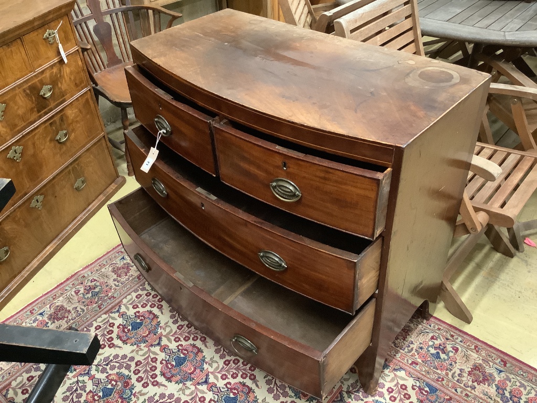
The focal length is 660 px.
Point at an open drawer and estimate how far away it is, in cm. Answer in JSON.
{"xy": [242, 300], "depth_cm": 198.6}
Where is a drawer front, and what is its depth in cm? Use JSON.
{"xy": [265, 241], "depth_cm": 169.3}
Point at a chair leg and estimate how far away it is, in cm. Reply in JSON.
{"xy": [127, 151], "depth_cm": 288.3}
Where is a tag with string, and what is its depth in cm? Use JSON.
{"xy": [152, 154], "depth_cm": 190.9}
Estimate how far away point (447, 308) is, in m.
2.19
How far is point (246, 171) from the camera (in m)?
1.66
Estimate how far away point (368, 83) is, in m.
1.65
